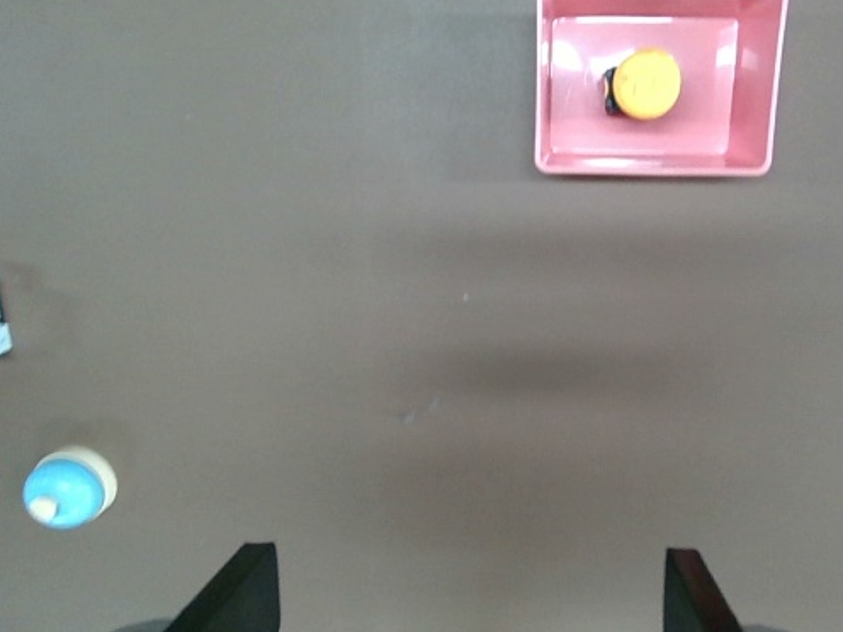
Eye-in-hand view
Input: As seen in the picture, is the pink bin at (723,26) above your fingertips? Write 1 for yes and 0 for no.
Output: 1
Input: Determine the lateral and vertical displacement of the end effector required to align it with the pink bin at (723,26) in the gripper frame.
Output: Right: 6.0in, up: 9.0in
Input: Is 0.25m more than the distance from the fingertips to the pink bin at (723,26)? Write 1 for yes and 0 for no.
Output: 0
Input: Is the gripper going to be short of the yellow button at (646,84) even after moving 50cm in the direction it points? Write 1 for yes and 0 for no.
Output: 0
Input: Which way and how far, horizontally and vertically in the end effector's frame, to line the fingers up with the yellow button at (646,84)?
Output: Right: 3.4in, up: 6.8in
